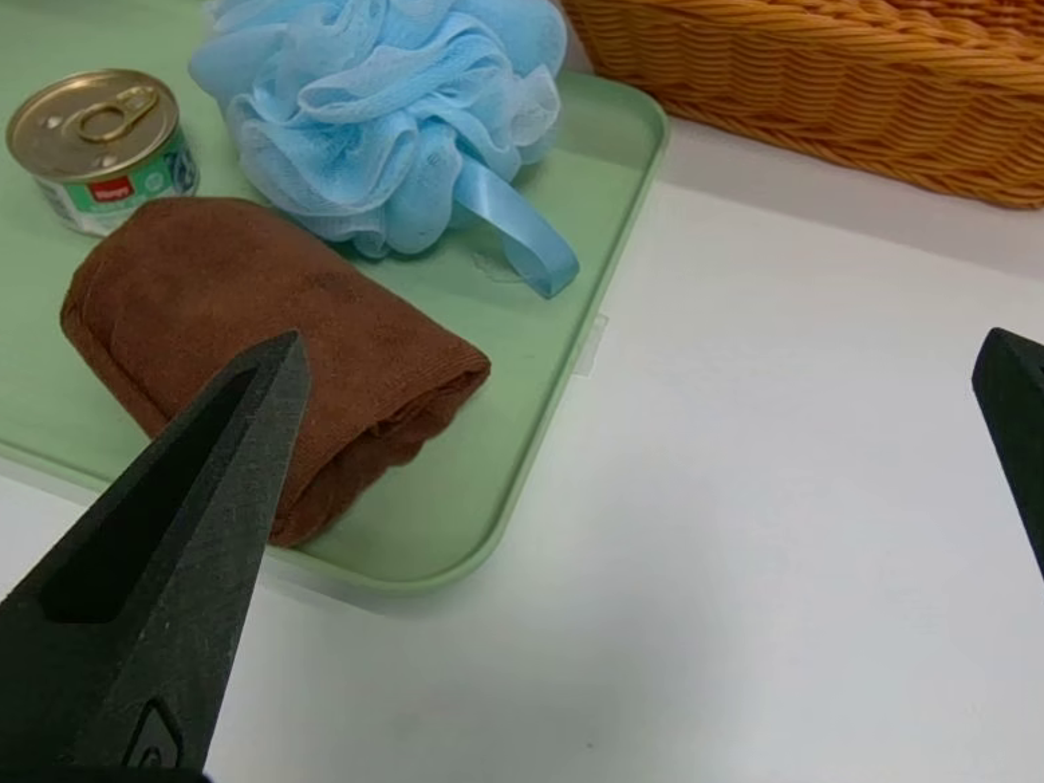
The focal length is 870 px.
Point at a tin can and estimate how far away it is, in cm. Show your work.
Location: (94, 130)
Opposite edges: (37, 179), (177, 113)
Apparent size = √((177 - 37)² + (179 - 113)²) = 155 px
Actual size ≈ 5.8 cm
Distance = focal length × actual size / apparent size = 870 × 5.8 / 155 = 32.6 cm
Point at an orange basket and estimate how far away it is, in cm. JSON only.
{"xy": [952, 46], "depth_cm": 31.2}
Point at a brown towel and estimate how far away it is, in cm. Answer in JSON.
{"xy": [208, 278], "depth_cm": 27.6}
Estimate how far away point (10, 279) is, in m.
0.34
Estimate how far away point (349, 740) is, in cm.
25.6
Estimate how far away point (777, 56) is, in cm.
35.0
